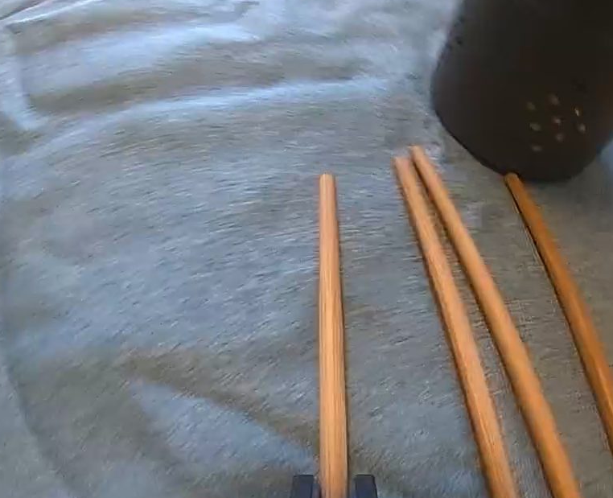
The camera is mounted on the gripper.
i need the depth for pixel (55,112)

18.7 cm

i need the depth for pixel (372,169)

17.2 cm

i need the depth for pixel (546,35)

12.3 cm

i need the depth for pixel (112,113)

18.5 cm

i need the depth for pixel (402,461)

12.4 cm

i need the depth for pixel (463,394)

13.4 cm

